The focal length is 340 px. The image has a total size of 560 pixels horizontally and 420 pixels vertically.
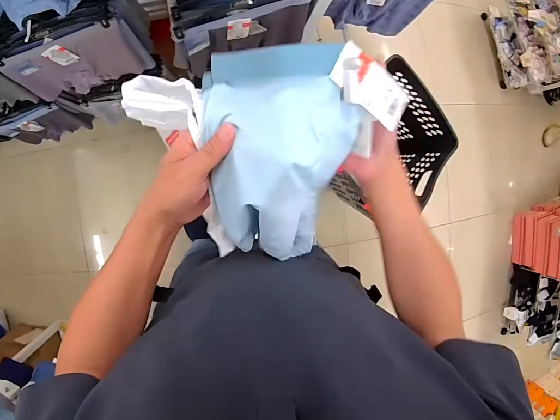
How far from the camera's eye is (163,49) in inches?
34.39

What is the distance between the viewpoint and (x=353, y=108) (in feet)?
1.025

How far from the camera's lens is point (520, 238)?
5.252ft

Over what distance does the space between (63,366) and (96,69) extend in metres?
0.692

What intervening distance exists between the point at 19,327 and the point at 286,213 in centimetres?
169.9

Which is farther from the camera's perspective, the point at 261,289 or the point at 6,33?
the point at 6,33

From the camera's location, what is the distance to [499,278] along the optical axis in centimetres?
165.0

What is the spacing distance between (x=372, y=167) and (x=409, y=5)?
0.616m

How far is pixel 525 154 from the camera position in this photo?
156.4 centimetres

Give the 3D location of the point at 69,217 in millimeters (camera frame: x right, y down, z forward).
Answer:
(-946, 46, 1308)

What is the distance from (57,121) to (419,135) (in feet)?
4.308

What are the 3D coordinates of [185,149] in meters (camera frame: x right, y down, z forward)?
(-0.088, -0.057, 0.304)

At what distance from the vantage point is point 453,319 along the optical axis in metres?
0.347

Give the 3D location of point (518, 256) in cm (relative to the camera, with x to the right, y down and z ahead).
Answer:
(144.8, 29.1, 161.8)

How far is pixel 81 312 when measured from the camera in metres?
0.302

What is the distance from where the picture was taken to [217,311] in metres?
0.311

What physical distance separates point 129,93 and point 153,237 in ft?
0.509

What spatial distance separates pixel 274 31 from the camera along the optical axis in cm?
65.6

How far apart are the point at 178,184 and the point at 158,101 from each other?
0.090 metres
